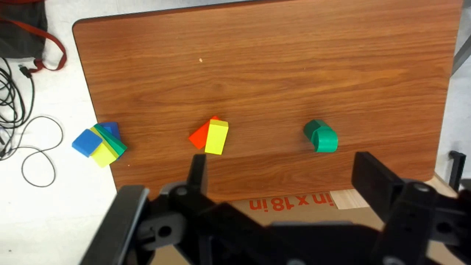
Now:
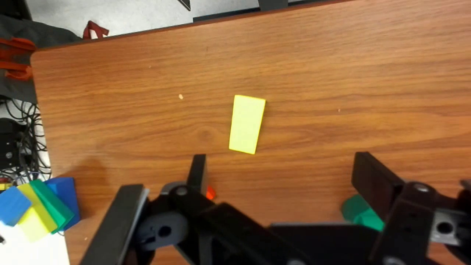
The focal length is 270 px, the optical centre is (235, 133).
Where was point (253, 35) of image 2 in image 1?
[251, 17]
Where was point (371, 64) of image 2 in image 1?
[324, 40]
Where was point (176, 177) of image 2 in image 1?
[197, 116]
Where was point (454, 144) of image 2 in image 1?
[366, 87]
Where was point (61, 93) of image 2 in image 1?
[103, 57]
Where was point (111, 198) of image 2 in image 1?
[147, 135]
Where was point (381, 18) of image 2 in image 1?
[331, 10]
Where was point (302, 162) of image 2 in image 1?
[281, 102]
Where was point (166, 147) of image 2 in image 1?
[190, 96]
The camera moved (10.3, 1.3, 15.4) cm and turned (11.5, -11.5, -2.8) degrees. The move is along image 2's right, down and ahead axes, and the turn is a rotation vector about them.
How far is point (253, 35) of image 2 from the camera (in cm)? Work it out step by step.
Match in image 1: (251, 17)
Lens distortion: small
With the camera's turn undone = (251, 17) rotated by (-11.5, 11.5, 2.8) degrees = (308, 76)
Shift in x = 308 − 253 = 55 px
Pixels from centre = 308 − 235 = 73 px
Depth = (focal length × move right − pixels from centre × move ahead) / shift = (270 × 10.3 − 73 × 15.4) / 55 = (2781 − 1124.2) / 55 = 1656.8 / 55 = 30.1 cm
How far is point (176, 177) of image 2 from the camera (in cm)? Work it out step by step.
Match in image 1: (197, 116)
Lens distortion: small
With the camera's turn undone = (197, 116) rotated by (-11.5, 11.5, 2.8) degrees = (251, 170)
Shift in x = 251 − 176 = 75 px
Pixels from centre = 251 − 235 = 16 px
Depth = (focal length × move right − pixels from centre × move ahead) / shift = (270 × 10.3 − 16 × 15.4) / 75 = (2781 − 246.4) / 75 = 2534.6 / 75 = 33.8 cm
